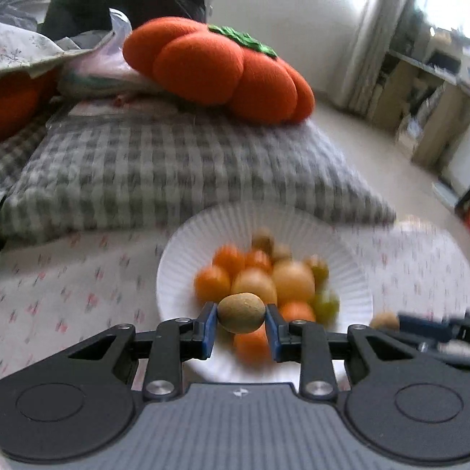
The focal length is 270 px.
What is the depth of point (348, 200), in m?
0.38
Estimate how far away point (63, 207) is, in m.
0.27
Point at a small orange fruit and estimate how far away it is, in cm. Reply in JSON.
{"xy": [211, 281], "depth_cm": 23.0}
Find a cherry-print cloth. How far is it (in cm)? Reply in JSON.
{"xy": [50, 296], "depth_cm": 23.6}
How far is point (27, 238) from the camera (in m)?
0.26
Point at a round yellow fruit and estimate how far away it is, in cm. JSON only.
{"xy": [293, 278], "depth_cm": 24.4}
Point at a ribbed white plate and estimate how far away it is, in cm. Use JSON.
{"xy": [191, 248], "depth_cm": 26.8}
